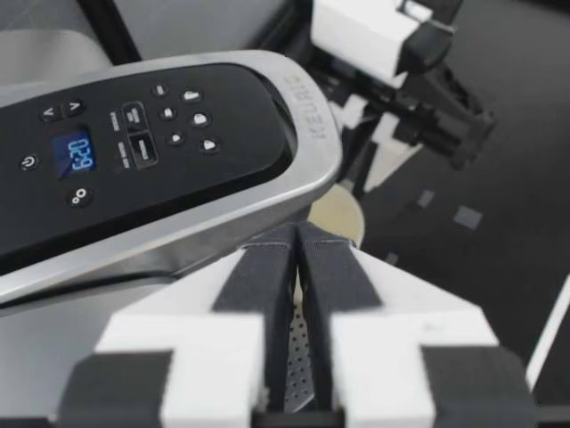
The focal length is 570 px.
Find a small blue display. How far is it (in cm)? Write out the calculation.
Location: (72, 147)
Edges: (55, 157), (91, 148)
Apparent span = √((91 − 55)² + (157 − 148)²) = 37 px
Real span ≈ 1.7 cm
Depth = focal length × real span / apparent span = 570 × 1.7 / 37 = 26.2 cm
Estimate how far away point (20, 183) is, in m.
0.251
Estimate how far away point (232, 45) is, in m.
0.646
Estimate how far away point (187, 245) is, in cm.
25.2
